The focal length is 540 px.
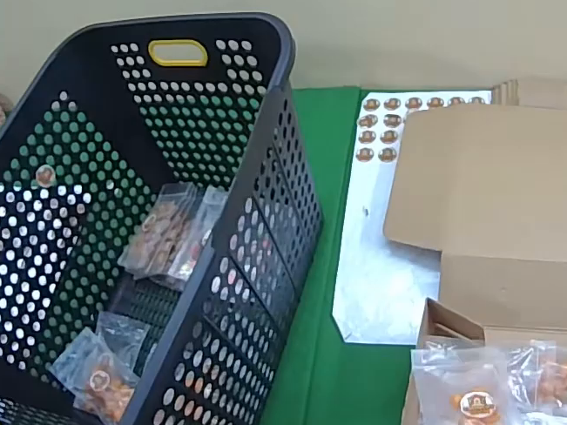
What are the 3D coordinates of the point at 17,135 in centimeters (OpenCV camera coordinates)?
(-40.4, -9.8, 72.4)

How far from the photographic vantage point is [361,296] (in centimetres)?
77.1

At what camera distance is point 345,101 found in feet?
3.241

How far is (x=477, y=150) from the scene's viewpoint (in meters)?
0.812

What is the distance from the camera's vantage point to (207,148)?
0.865 m

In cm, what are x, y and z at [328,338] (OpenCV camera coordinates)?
(5.8, 17.9, 74.4)

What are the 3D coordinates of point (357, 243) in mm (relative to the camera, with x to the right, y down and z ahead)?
(114, 48, 828)

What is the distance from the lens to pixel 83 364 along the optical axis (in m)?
0.790

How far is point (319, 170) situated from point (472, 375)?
0.499m

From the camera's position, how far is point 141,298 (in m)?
0.912

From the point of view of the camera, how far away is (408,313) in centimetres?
72.9

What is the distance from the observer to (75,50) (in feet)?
2.418

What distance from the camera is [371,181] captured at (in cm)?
88.2
